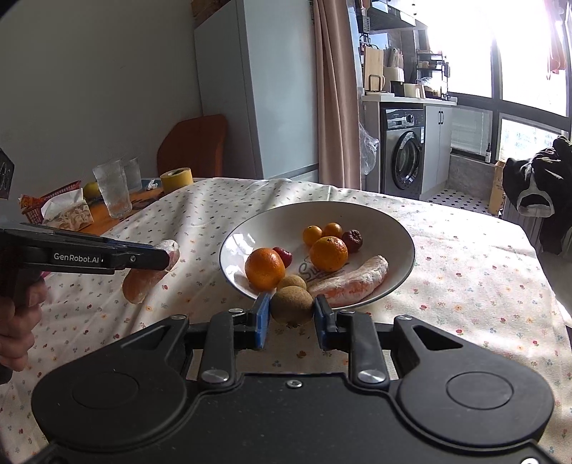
- I wonder if the point at 366,73 is further away from the camera than the point at 166,181. Return a boolean.
= true
- I wonder if the point at 410,321 is further away from the camera than the point at 179,122. Return a boolean.
= false
- I wonder if the point at 235,63 is further away from the camera than the point at 492,173. Return a boolean.
= false
- The point at 153,332 — depth? (in cm)
= 7.6
- I'm wondering how far the point at 366,73 is from the point at 166,181. (in cm)
= 143.5
